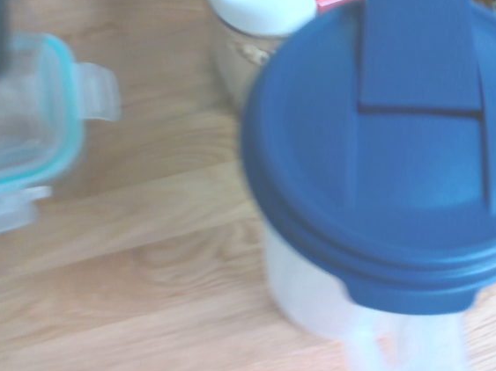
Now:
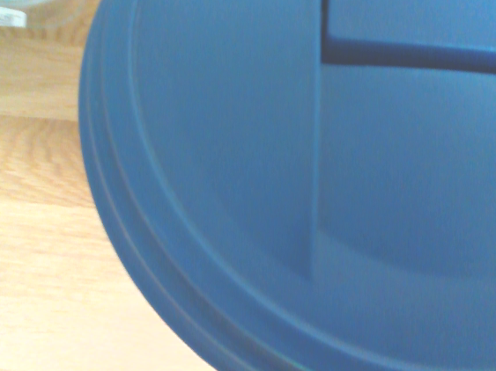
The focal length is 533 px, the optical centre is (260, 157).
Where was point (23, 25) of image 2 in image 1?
[49, 194]
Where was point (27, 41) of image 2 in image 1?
[55, 205]
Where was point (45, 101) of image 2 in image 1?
[85, 245]
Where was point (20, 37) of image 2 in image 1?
[50, 203]
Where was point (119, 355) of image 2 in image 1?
out of view
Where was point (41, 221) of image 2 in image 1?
[113, 338]
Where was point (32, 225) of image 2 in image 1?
[107, 344]
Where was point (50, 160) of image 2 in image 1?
[104, 288]
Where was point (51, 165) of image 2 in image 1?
[106, 292]
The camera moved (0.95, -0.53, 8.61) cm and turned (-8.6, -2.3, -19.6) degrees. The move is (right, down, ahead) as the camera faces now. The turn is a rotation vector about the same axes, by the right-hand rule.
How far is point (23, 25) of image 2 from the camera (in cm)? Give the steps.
Match in image 1: (49, 194)
Lens distortion: small
Corrected for the turn = (49, 194) rotated by (8.6, 2.3, 19.6) degrees = (84, 46)
Shift in x = 84 - 23 = 61 px
Pixels from centre = 84 - 260 = -176 px
Depth = (focal length · move right - pixels from centre · move ahead) / shift = (533 · 0.95 - (-176) · 8.61) / 61 = (506.35 - (-1515.36)) / 61 = 2021.71 / 61 = 33.1 cm
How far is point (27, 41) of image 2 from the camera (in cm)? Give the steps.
Match in image 1: (55, 205)
Lens distortion: small
Corrected for the turn = (55, 205) rotated by (8.6, 2.3, 19.6) degrees = (87, 59)
Shift in x = 87 - 27 = 60 px
Pixels from centre = 87 - 260 = -173 px
Depth = (focal length · move right - pixels from centre · move ahead) / shift = (533 · 0.95 - (-173) · 8.61) / 60 = (506.35 - (-1489.53)) / 60 = 1995.88 / 60 = 33.3 cm
